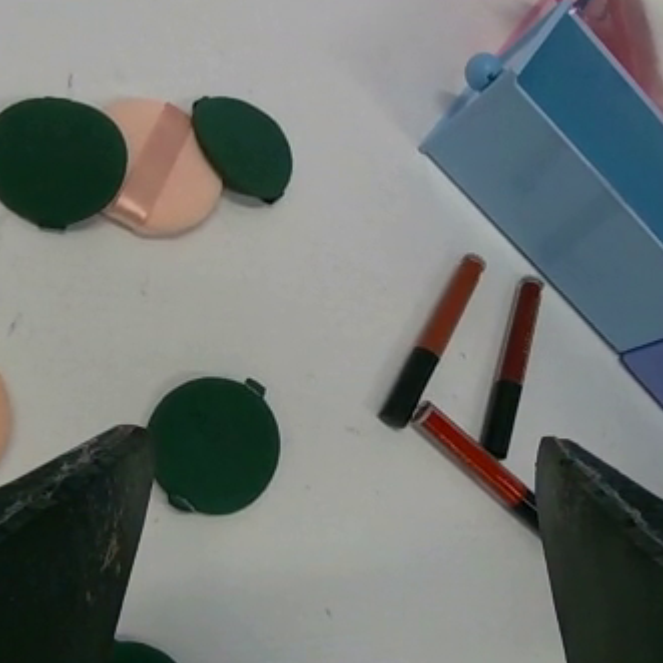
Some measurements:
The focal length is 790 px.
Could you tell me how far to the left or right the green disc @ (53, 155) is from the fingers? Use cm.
11.5 cm to the left
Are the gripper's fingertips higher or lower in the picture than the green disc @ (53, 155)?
lower
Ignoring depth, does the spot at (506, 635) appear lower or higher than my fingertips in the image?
lower
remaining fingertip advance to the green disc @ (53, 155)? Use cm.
~16.5 cm
